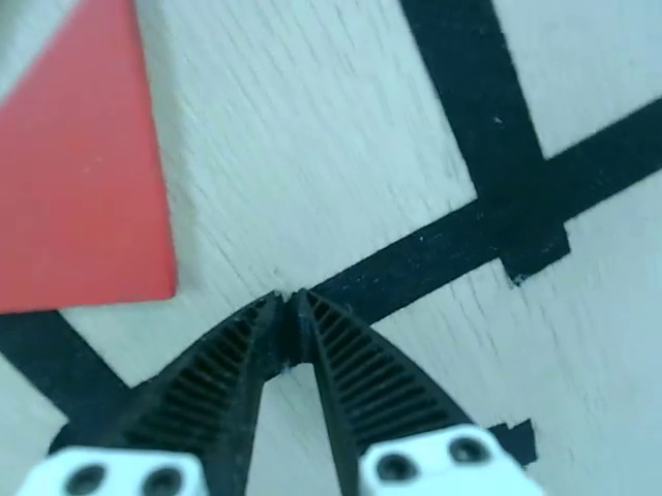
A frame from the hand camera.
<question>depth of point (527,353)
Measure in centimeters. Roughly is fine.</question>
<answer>About 13 cm</answer>
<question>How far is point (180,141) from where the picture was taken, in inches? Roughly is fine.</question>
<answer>About 4 in</answer>
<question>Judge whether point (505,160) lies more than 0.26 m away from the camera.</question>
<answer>No</answer>
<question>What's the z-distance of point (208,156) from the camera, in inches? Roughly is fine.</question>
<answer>About 4 in</answer>
